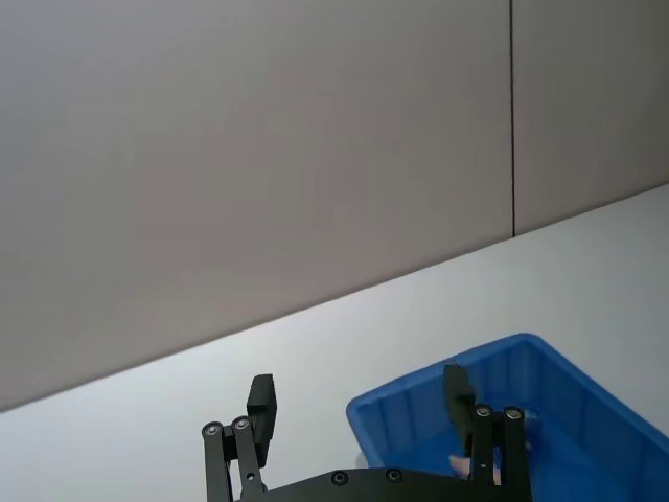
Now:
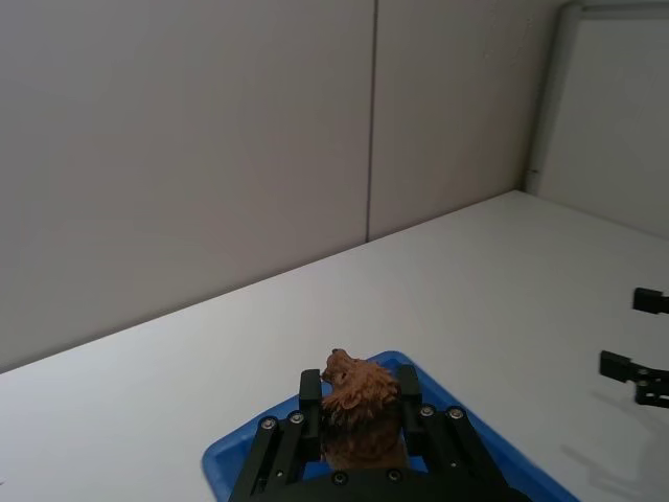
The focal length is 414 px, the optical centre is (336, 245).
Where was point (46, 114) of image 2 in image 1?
[231, 144]
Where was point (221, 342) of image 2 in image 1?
[366, 327]
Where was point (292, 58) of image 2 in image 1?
[422, 67]
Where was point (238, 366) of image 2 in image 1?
[381, 348]
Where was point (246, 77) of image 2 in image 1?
[381, 92]
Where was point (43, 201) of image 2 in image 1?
[230, 210]
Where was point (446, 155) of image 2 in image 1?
[602, 140]
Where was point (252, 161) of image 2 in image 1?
[390, 166]
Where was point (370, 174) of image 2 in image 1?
[510, 168]
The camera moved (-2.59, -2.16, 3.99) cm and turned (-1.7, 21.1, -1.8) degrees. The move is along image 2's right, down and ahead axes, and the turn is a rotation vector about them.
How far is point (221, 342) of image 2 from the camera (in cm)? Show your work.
Match in image 1: (366, 327)
Lens distortion: small
Without the rotation = (366, 327) rotated by (1.7, -21.1, 1.8) degrees = (207, 316)
Parallax in y = 316 - 342 = -26 px
Pixels from centre = 316 - 245 = 71 px
Depth = (focal length * move down - pixels from centre * move ahead) / parallax = (414 * (-2.16) - 71 * 3.99) / (-26) = (-894.24 - 283.29) / (-26) = -1177.53 / (-26) = 45.3 cm
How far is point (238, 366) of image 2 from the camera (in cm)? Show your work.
Match in image 1: (381, 348)
Lens distortion: small
Without the rotation = (381, 348) rotated by (1.7, -21.1, 1.8) degrees = (223, 337)
Parallax in y = 337 - 366 = -29 px
Pixels from centre = 337 - 245 = 92 px
Depth = (focal length * move down - pixels from centre * move ahead) / parallax = (414 * (-2.16) - 92 * 3.99) / (-29) = (-894.24 - 367.08) / (-29) = -1261.32 / (-29) = 43.5 cm
